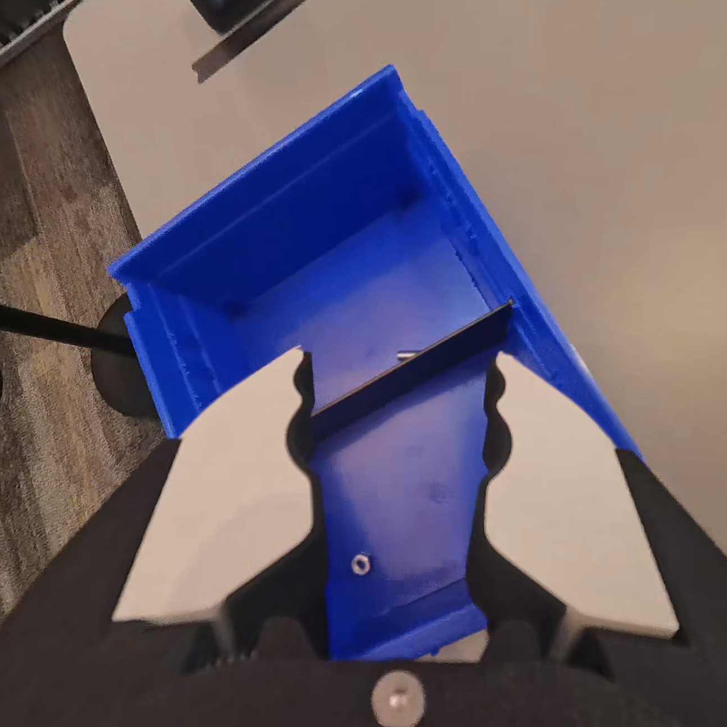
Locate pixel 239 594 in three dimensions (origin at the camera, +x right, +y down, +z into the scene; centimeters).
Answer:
(-1.7, 3.3, 6.3)

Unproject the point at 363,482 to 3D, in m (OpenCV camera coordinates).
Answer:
(0.002, 0.088, 0.324)

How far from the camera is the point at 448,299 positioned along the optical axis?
0.325 meters

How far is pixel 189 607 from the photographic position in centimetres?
6.2

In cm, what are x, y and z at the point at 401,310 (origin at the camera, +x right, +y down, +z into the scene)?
(3.0, -3.8, 33.7)

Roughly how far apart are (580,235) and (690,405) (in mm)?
133

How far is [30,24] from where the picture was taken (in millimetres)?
1759

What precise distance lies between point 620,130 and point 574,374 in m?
0.210

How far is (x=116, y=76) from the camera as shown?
1.589ft

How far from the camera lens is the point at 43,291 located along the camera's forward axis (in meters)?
1.599

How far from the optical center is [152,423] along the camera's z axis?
136.2 cm

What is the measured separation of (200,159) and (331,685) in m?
0.460

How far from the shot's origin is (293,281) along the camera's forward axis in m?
0.374

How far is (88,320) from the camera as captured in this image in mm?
1507

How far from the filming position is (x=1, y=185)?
1750mm
